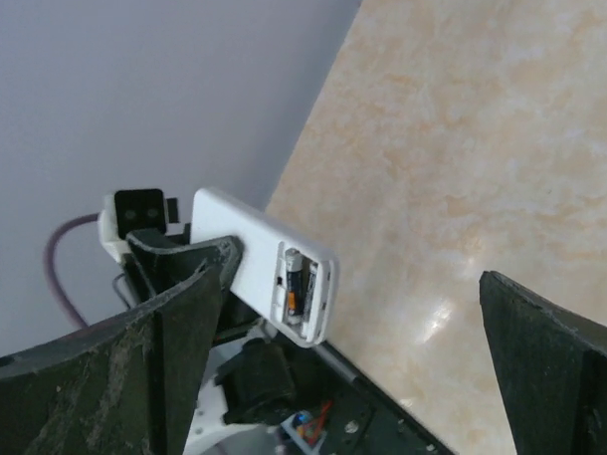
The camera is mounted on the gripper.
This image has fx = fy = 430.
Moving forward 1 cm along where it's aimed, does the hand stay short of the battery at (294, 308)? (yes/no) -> Yes.
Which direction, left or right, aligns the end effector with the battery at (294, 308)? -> Left.
